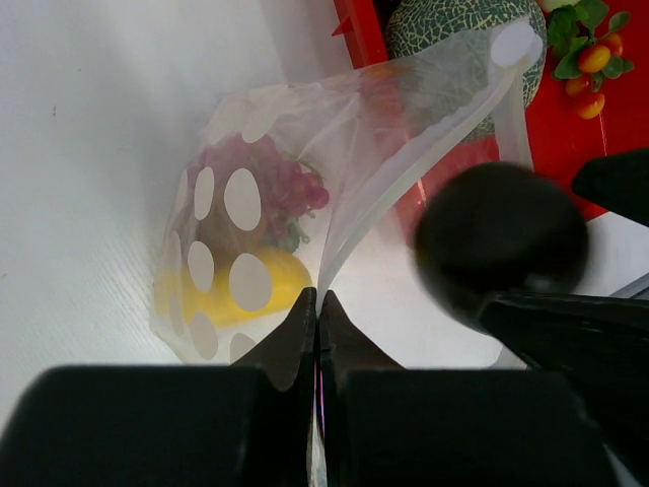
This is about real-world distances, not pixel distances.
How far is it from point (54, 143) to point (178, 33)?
125mm

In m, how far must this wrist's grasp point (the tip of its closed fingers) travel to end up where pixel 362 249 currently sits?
0.226

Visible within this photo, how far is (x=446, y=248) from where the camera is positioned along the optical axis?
0.145 meters

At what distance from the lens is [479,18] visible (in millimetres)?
238

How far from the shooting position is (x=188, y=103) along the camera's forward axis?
1.020ft

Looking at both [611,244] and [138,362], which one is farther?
[611,244]

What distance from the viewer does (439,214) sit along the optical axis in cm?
14.9

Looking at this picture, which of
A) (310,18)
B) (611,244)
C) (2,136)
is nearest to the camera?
(2,136)

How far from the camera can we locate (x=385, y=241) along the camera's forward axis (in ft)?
1.238

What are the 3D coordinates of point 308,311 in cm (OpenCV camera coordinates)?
(-0.5, 1.9, 11.7)

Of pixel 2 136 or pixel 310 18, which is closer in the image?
pixel 2 136

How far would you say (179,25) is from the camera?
30.0 cm

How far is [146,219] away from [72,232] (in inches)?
2.17

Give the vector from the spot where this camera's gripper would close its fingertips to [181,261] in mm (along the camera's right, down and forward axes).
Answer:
(-110, -8, 156)

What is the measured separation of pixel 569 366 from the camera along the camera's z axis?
0.092 metres

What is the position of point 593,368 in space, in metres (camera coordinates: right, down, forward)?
(0.060, 0.027, 0.087)

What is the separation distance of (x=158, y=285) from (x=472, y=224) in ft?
0.869

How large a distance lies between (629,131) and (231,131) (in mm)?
396

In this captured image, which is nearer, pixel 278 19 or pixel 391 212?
pixel 278 19

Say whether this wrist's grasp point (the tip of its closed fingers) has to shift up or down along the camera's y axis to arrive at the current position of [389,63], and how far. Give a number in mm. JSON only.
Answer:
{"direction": "up", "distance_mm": 145}

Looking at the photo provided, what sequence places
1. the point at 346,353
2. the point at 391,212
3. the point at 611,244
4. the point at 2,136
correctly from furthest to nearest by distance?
1. the point at 611,244
2. the point at 391,212
3. the point at 2,136
4. the point at 346,353

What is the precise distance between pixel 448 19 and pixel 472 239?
0.173 meters

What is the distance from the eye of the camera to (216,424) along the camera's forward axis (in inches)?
1.19

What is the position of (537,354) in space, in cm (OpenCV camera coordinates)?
(5.3, 2.7, 9.8)

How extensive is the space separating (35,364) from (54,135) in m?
0.181

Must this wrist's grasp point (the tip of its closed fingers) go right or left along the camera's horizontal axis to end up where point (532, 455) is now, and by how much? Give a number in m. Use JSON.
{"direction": "right", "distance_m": 0.017}

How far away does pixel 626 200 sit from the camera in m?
0.144
